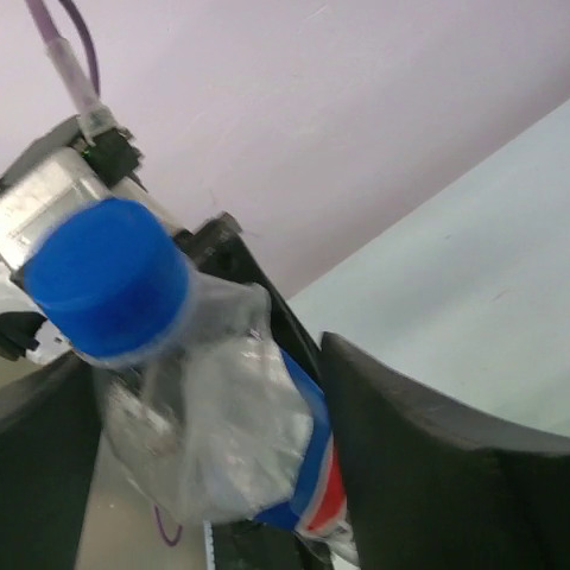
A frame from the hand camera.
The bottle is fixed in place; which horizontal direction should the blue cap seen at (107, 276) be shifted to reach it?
right
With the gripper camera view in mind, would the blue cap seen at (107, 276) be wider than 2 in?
No
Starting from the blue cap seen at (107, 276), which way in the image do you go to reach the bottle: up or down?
down
